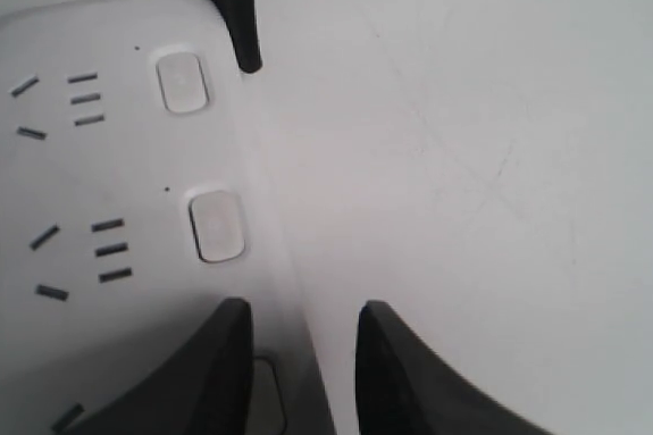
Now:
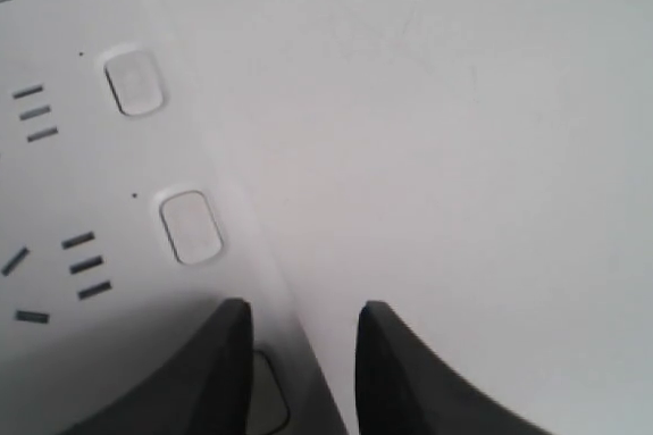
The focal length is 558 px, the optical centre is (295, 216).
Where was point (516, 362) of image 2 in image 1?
out of view
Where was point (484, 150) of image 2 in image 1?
[561, 336]
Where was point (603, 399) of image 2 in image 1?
out of view
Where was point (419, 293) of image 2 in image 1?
out of view
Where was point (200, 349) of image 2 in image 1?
on the gripper
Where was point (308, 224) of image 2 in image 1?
hidden
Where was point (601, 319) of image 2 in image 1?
out of view
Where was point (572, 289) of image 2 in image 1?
out of view
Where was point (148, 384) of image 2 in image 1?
on the gripper
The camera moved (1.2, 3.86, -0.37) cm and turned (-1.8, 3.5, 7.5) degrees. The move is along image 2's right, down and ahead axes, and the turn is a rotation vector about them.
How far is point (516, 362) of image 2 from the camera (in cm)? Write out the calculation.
Same point in image 1: out of view, so can't triangulate
Depth by eye: about 15.0 cm
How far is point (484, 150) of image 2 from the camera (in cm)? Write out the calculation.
Same point in image 1: (561, 336)
Lens distortion: small
With the camera's turn undone = (561, 336) rotated by (1.8, -3.5, -7.5) degrees = (531, 283)
Parallax in y = 283 - 150 = 133 px
Pixels from centre = 283 - 216 = 67 px
Depth = (focal length * move down - pixels from centre * move ahead) / parallax = (558 * 3.86 - 67 * (-0.37)) / 133 = (2153.88 - (-24.79)) / 133 = 2178.67 / 133 = 16.4 cm
